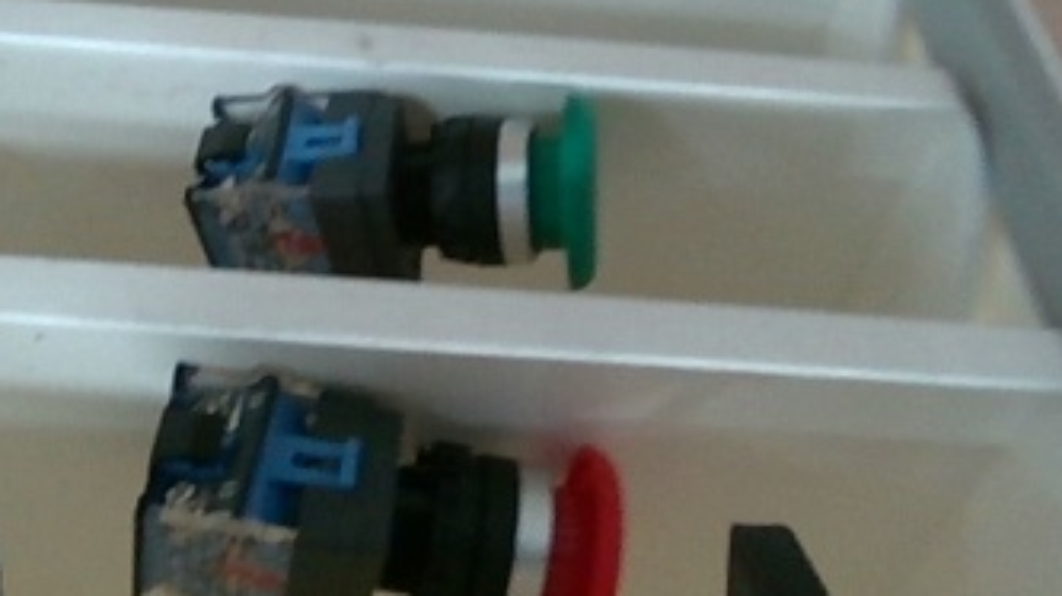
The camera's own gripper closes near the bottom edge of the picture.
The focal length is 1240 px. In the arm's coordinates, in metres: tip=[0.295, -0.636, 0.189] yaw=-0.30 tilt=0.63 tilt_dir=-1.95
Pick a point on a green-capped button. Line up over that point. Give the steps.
Green-capped button: at (387, 189)
Where the gripper would land: (386, 347)
Offset right in the image ≈ -0.004 m
Offset up in the image ≈ -0.008 m, after correcting for the viewing angle (in raw pixels, the point is above the landing spot)
Image right, in the arm's axes = (cos(yaw), sin(yaw)) = (cos(-0.30), sin(-0.30)) = (0.955, -0.296)
Image up, in the arm's axes = (-sin(yaw), cos(yaw)) = (0.296, 0.955)
Move = offset right × image right + offset up × image up = -0.004 × (0.955, -0.296) + (-0.008) × (0.296, 0.955) = (-0.006, -0.006) m
Target = tip + move = (0.295, -0.636) + (-0.006, -0.006) = (0.289, -0.642) m
Length of the move = √((-0.006)² + (-0.006)²) = 0.008 m
Lined up already (within 0.02 m)? 0.008 < 0.02, so yes
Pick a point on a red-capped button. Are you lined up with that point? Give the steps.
Red-capped button: at (365, 505)
Where the gripper would land: (386, 347)
Offset right in the image ≈ -0.004 m
Offset up in the image ≈ -0.019 m
Image right, in the arm's axes = (cos(yaw), sin(yaw)) = (cos(-0.30), sin(-0.30)) = (0.955, -0.296)
Image up, in the arm's axes = (-sin(yaw), cos(yaw)) = (0.296, 0.955)
Move = offset right × image right + offset up × image up = -0.004 × (0.955, -0.296) + (-0.019) × (0.296, 0.955) = (-0.009, -0.017) m
Target = tip + move = (0.295, -0.636) + (-0.009, -0.017) = (0.286, -0.653) m
Length of the move = √((-0.009)² + (-0.017)²) = 0.019 m
Lined up (within 0.02 m)? 0.019 < 0.02, so yes
